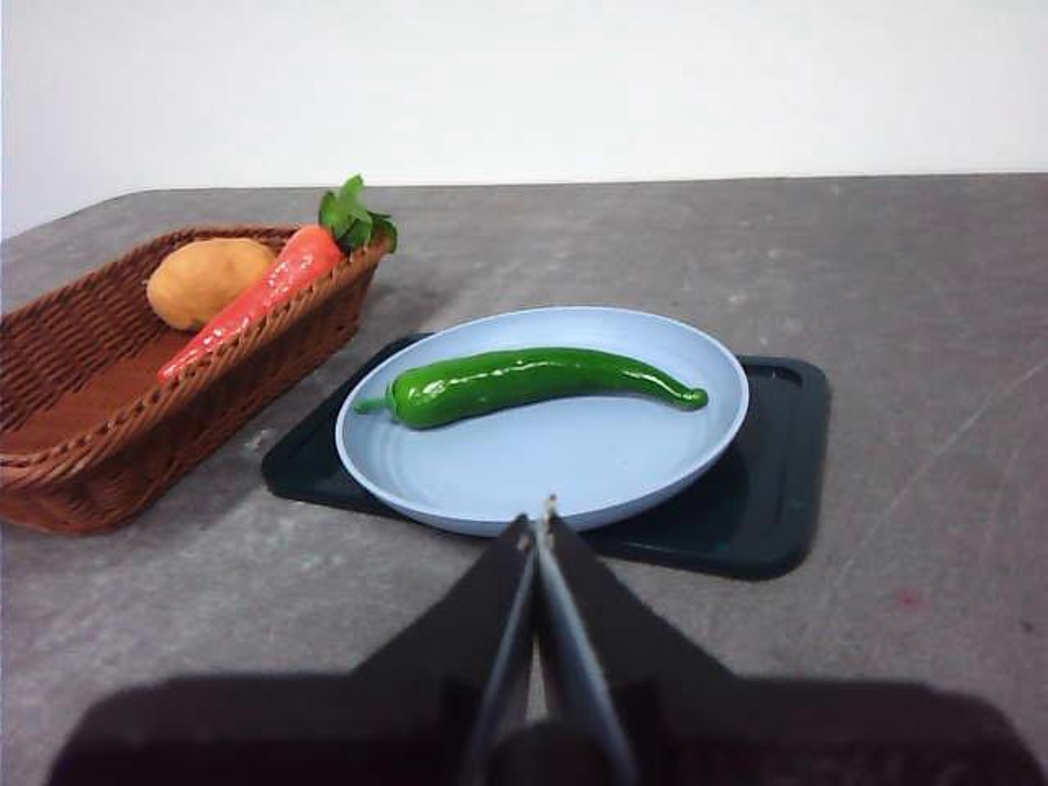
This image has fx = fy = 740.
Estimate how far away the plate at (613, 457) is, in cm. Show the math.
Actual span ≈ 18.9 cm
Opposite edges: (334, 435), (747, 405)
Span in the image = √((747 − 334)² + (435 − 405)²) = 414 px
Distance from the camera = focal length × actual span / span in the image = 740 × 18.9 / 414 = 33.8 cm
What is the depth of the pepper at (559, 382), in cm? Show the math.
Actual span ≈ 14.3 cm
Opposite edges: (386, 394), (668, 375)
Span in the image = √((668 − 386)² + (394 − 375)²) = 283 px
Distance from the camera = focal length × actual span / span in the image = 740 × 14.3 / 283 = 37.4 cm
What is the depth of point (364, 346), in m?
0.49
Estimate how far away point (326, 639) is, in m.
0.28
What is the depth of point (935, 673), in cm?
23.6
